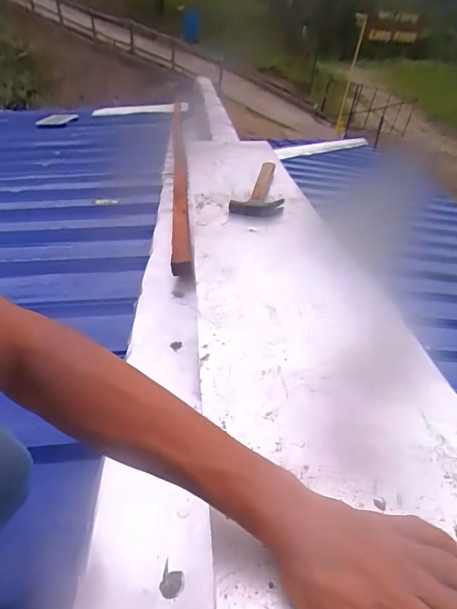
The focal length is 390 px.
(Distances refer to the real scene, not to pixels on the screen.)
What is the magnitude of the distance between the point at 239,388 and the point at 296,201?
2.115 ft

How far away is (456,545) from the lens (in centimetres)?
31.0

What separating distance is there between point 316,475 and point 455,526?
0.118 metres

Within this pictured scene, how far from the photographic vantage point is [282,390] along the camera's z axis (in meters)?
0.455

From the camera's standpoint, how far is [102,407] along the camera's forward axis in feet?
0.918

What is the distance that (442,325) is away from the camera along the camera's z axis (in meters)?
2.006

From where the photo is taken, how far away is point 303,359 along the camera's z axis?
494 mm

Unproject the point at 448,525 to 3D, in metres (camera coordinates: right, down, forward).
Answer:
(0.187, 0.188, 0.330)

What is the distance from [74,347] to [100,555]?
477 millimetres

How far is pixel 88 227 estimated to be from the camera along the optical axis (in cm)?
159.8

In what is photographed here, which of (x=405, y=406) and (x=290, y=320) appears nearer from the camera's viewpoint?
(x=405, y=406)

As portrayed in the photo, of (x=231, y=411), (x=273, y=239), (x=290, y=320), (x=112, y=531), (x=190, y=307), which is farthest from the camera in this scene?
(x=190, y=307)

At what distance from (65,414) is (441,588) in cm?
29.3

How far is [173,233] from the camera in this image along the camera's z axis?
131.4 centimetres

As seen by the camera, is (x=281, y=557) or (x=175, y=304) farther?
(x=175, y=304)

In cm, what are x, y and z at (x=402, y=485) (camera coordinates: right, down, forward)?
(16.0, 16.6, 35.7)

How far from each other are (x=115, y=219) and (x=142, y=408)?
147.6cm

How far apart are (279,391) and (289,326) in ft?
0.401

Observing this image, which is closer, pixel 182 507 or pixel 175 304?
pixel 182 507

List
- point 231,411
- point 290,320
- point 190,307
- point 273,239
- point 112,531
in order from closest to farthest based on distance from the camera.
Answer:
1. point 231,411
2. point 290,320
3. point 112,531
4. point 273,239
5. point 190,307

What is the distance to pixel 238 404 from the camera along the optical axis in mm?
435

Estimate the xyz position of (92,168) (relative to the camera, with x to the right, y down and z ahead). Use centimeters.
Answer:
(-81.4, -81.7, 232.9)

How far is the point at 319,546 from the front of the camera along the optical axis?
267 mm
